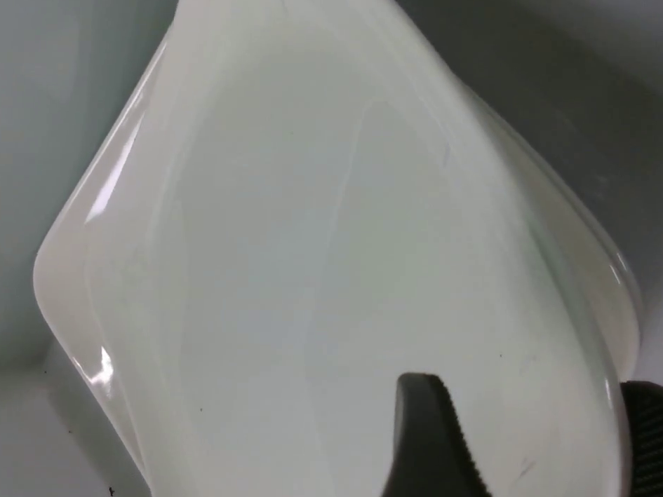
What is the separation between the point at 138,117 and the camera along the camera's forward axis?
1.007 feet

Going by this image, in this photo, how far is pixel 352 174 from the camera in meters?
0.253

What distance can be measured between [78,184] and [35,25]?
9.3 centimetres

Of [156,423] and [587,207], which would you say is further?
[156,423]

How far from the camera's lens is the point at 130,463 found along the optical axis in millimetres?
381

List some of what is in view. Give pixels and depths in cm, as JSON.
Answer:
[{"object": "plate", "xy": [335, 241], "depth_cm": 26.6}]

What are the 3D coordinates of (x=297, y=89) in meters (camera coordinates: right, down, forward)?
(-0.014, -0.064, 0.256)

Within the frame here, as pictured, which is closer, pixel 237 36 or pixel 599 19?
pixel 599 19

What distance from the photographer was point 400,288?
248mm

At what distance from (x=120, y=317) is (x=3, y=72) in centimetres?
13.7

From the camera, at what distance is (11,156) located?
296 millimetres

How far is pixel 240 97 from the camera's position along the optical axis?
27.2cm

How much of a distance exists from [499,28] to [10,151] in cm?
22.3

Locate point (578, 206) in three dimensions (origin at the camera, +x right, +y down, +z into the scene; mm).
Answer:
(89, -15, 236)

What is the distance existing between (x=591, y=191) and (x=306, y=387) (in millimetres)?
144

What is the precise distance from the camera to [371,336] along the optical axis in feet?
0.856

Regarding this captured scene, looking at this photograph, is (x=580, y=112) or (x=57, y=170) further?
(x=57, y=170)

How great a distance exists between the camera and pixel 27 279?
14.17 inches
